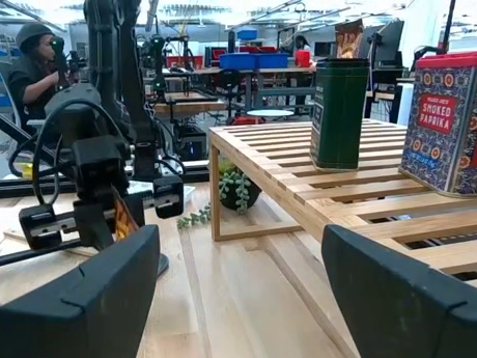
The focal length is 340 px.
Break down the path from the hand to the red box seen at (471, 119) into its three gripper-frame parts. In inches, please. Tell me briefly. Estimate: 5.4 inches to the right, 1.0 inches up and 3.8 inches forward.
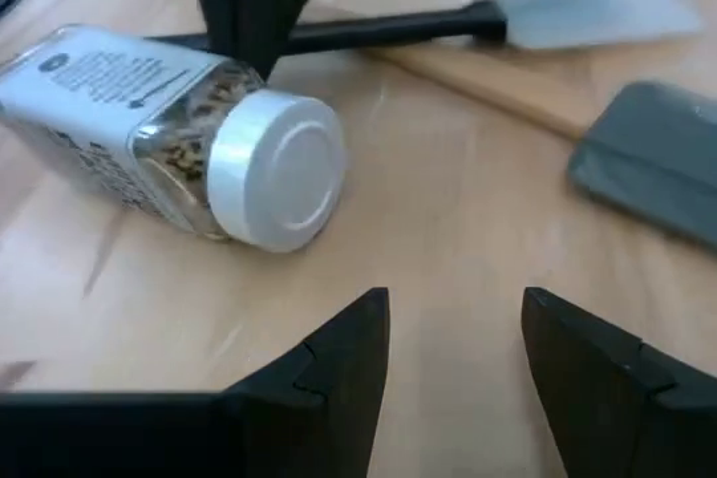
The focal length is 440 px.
Break down the path from the hand to the white cap seen at (280, 167) into its three gripper-frame parts. In inches, please. Tell me briefly. Estimate: 1.9 inches to the left, 1.3 inches up and 0.8 inches forward.
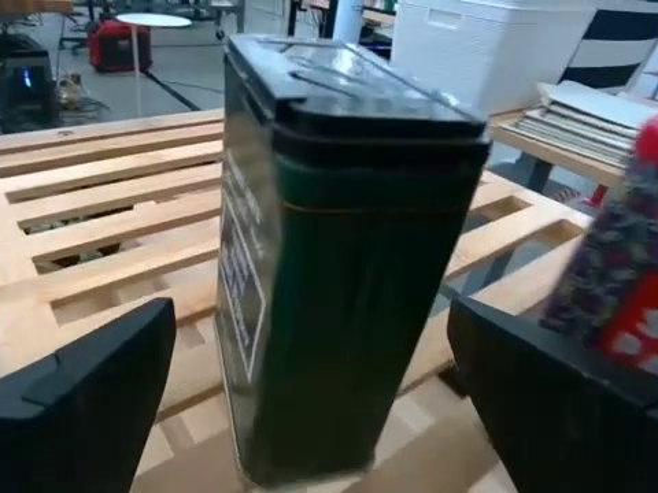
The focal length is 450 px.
Break down the path from the hand to the red container seen at (654, 260) into its three gripper-frame parts. In inches, please. Tell me briefly. Estimate: 1.9 inches to the right, 1.2 inches up and 1.2 inches back.
